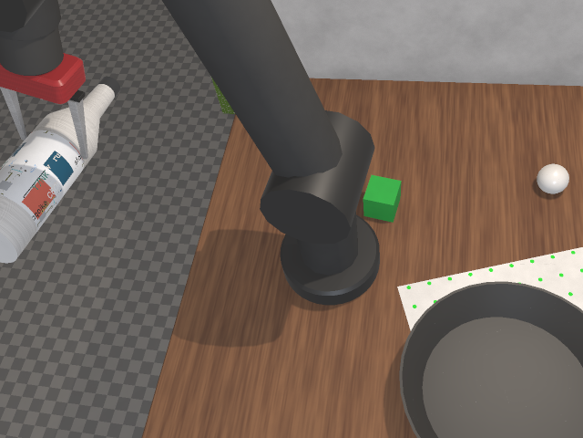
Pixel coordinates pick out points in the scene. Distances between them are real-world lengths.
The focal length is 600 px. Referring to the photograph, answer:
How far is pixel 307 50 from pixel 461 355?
516 millimetres

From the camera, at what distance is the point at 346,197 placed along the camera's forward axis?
0.59m

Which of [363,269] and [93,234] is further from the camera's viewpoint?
[93,234]

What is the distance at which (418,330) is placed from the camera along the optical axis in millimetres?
682

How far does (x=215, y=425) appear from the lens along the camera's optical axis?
0.69 m

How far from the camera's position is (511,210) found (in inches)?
31.40

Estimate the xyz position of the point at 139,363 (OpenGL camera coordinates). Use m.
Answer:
(-0.425, -0.405, -1.677)

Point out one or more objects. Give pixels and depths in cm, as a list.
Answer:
- block (382, 198): 78.5 cm
- bottle (32, 181): 69.4 cm
- ball (553, 179): 77.4 cm

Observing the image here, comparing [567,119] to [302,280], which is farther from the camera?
[567,119]

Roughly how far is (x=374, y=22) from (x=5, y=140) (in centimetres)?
180.3

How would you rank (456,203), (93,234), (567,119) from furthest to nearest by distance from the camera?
(93,234) → (567,119) → (456,203)

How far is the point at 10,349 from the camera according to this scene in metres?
1.75

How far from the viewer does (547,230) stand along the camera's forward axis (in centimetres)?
77.4

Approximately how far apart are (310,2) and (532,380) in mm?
582

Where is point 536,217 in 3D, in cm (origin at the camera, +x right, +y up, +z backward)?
(32.6, 0.2, -78.6)

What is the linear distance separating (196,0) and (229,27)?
0.03 m

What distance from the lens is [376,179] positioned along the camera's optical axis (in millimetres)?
803

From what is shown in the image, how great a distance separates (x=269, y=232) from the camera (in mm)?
828
